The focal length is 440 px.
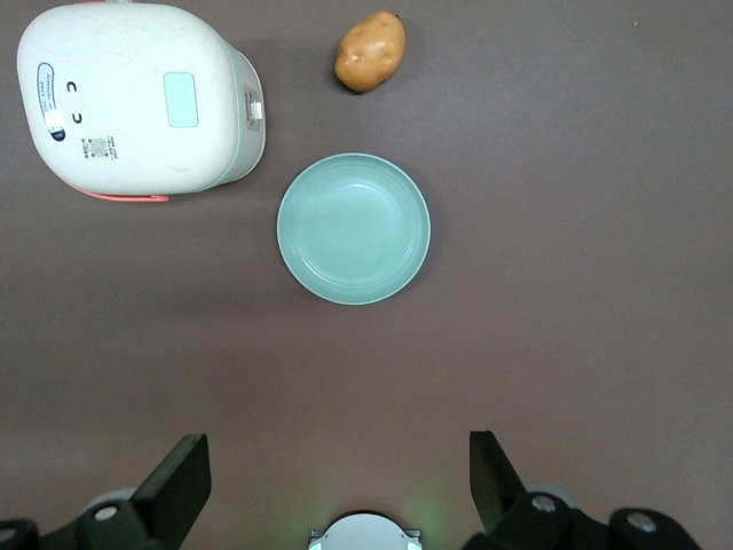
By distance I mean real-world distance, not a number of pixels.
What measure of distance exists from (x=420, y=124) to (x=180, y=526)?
52.3cm

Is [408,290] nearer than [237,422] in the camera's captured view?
Yes

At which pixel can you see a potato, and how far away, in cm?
(370, 49), 48.5 cm

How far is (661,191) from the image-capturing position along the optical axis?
57.6cm

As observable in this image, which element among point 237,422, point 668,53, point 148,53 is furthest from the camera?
point 237,422

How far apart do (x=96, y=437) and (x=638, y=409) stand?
0.834 meters

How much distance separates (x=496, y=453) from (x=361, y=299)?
18.94 inches

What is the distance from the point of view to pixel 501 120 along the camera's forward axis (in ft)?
1.821

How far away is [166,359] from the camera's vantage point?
646mm

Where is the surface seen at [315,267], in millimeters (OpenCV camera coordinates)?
(-76, -11, 598)

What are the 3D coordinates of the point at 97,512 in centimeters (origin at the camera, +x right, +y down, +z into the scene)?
(-5.9, 5.1, 9.4)

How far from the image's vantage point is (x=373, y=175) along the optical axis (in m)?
0.565

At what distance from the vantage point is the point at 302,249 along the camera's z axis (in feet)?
1.941

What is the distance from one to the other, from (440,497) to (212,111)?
0.645m

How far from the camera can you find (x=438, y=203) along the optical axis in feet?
1.912

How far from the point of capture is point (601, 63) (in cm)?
53.6

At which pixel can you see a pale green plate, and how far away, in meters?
(355, 228), 0.587 meters

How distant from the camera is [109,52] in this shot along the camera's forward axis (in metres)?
0.368

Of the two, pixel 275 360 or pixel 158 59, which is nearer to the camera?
pixel 158 59
